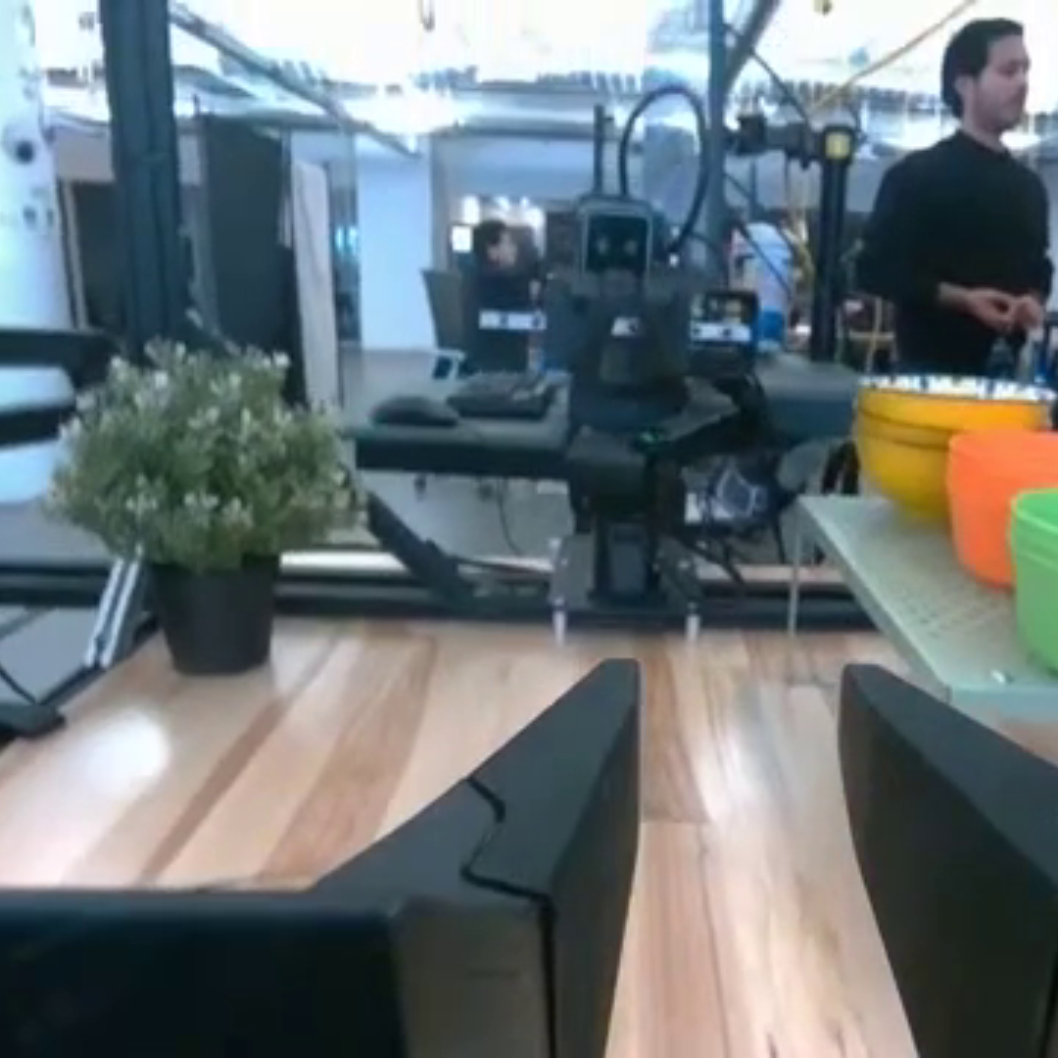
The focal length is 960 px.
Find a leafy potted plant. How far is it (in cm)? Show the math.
Pixel: (207, 474)
Edge pixels: (113, 365), (278, 572)
Size in the image = sqrt((278 - 113)^2 + (572 - 365)^2) = 265 px
Actual size ≈ 16.6 cm
Depth = focal length * actual size / size in the image = 960 * 16.6 / 265 = 60.1 cm
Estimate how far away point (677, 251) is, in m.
0.655
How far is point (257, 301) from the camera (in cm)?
410.1
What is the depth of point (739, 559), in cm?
92.2
